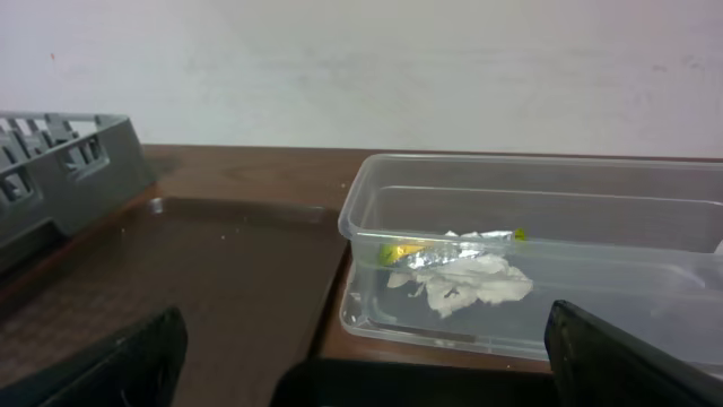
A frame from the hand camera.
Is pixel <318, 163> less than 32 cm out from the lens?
No.
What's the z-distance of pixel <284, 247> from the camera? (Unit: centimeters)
40.1 cm.
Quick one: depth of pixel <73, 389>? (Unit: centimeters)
6.5 cm.
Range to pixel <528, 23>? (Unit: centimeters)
46.7 cm.
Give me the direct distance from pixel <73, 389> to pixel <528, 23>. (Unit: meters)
0.550 m.
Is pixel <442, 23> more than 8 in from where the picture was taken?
Yes.
